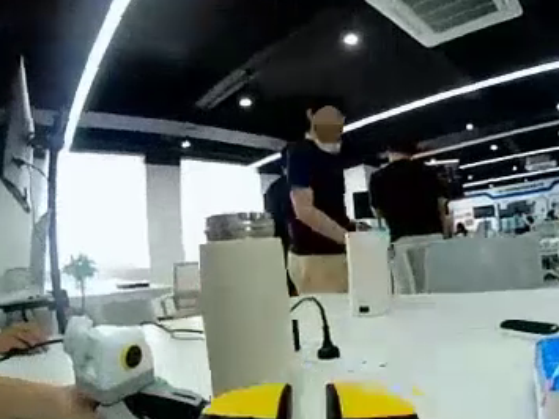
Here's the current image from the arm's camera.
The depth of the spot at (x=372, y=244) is 0.81m.
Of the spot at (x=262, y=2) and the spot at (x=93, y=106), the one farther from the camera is the spot at (x=93, y=106).
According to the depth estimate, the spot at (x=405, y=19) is 2.11m from the camera.
